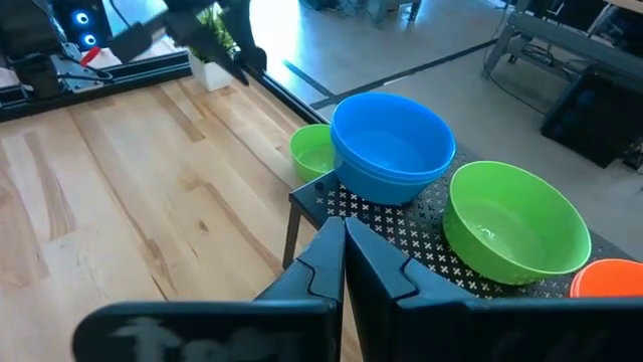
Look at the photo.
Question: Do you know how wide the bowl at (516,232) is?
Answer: Around 4.6 in, I'd say.

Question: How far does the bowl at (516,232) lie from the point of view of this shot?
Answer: It's roughly 12.5 in from the lens.

